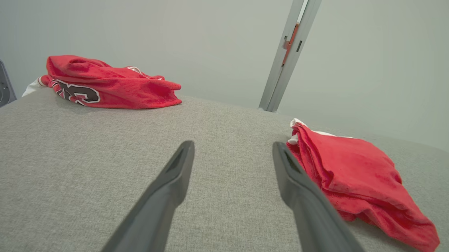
How wide does the red garment located at 99,86 measure? Tell me briefly.
Best guess: 2.5 inches.
how far away is the red garment located at 99,86 from the camera in this shot
Answer in a sentence.
The red garment located at 99,86 sits about 11.1 inches away.
